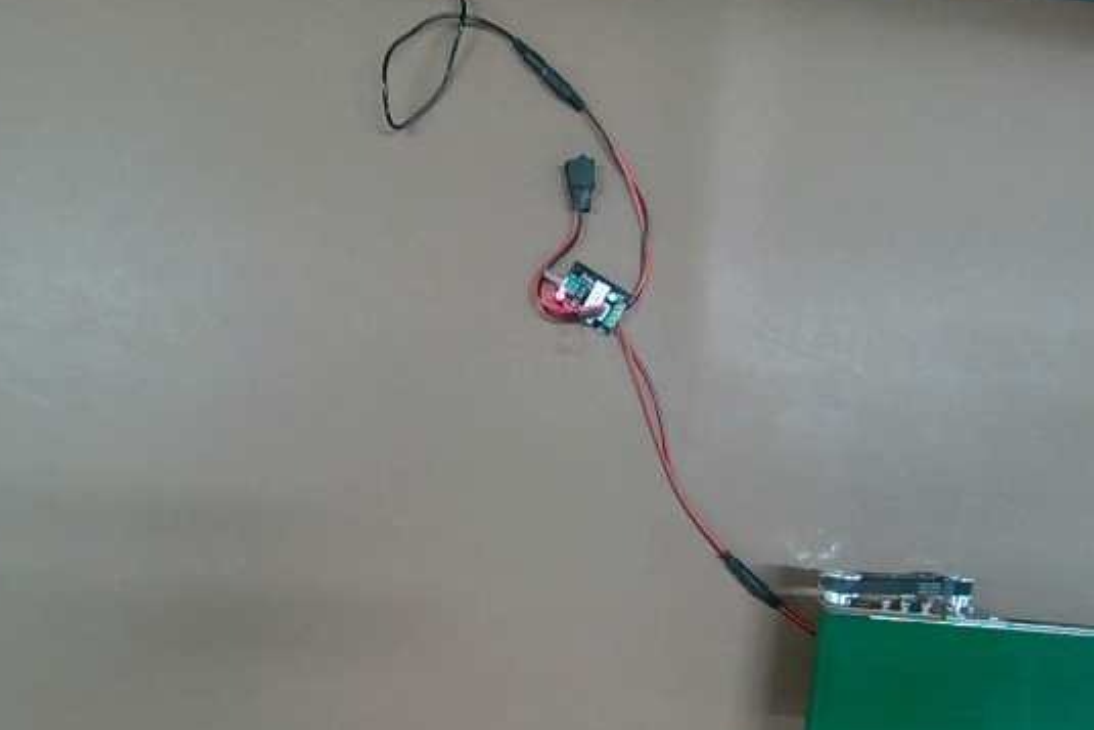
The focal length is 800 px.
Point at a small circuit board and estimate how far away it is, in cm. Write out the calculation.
Position in the image: (585, 291)
Opposite edges: (565, 279), (621, 318)
Size in the image = √((621 - 565)² + (318 - 279)²) = 68 px
Actual size ≈ 4.9 cm
Depth = focal length · actual size / size in the image = 800 · 4.9 / 68 = 57.6 cm
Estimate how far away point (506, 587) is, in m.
0.604
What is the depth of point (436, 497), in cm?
59.7
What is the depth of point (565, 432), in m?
0.595
